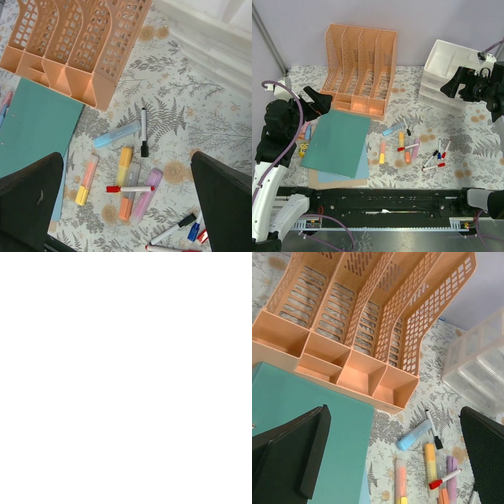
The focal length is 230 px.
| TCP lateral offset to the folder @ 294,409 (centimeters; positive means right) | -18.1 |
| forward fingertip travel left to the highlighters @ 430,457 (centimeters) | 11.9 |
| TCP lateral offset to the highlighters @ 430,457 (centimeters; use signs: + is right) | 7.9 |
